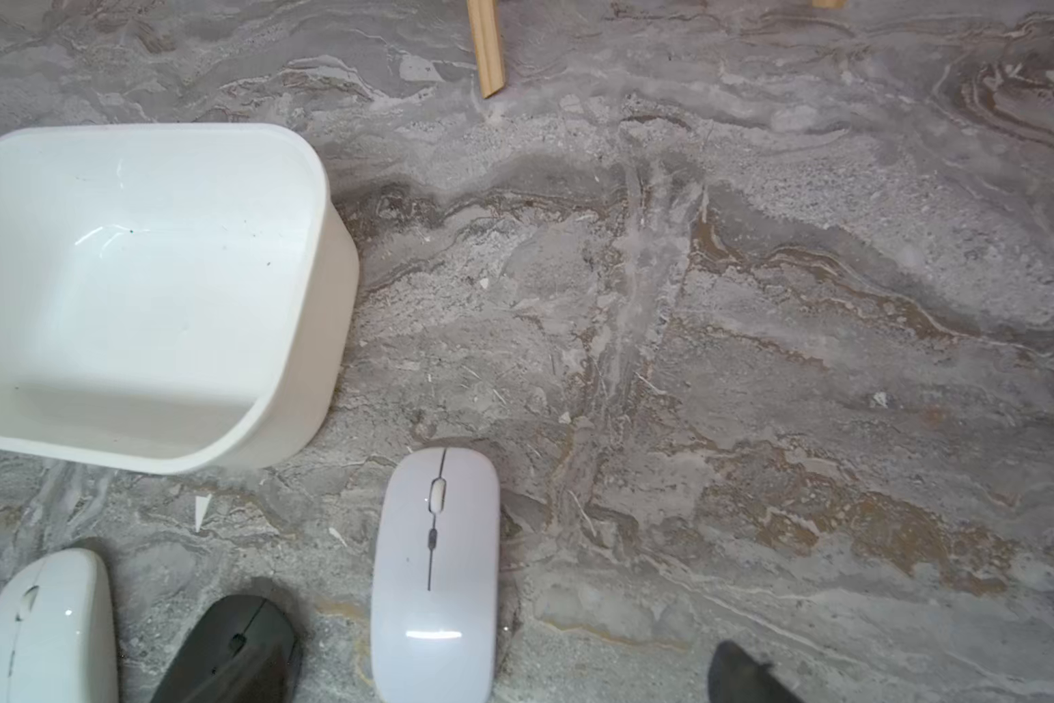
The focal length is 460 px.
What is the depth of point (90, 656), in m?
0.228
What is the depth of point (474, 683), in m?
0.192
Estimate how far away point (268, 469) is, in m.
0.258
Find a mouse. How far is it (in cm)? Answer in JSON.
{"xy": [438, 531], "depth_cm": 20.5}
